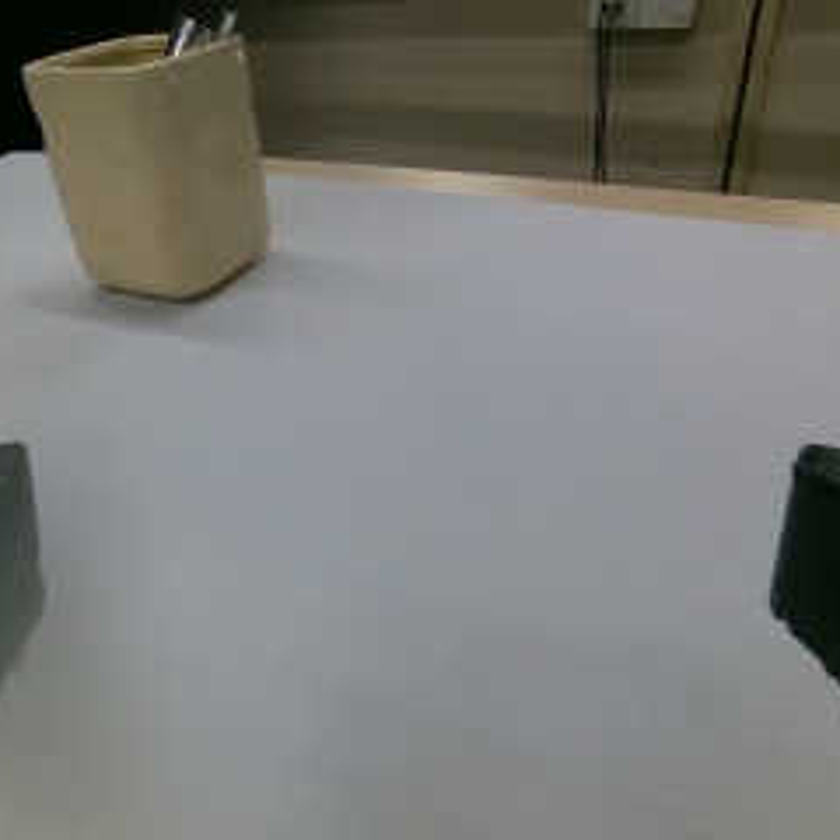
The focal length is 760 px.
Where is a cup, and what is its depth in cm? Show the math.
Location: (152, 166)
Endpoints: (61, 191), (258, 131)
Apparent size = √((258 - 61)² + (191 - 131)²) = 206 px
Physical size ≈ 9.7 cm
Distance = focal length × physical size / apparent size = 760 × 9.7 / 206 = 35.8 cm
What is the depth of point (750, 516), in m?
0.21
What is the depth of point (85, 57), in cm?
36.6
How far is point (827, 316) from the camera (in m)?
0.30
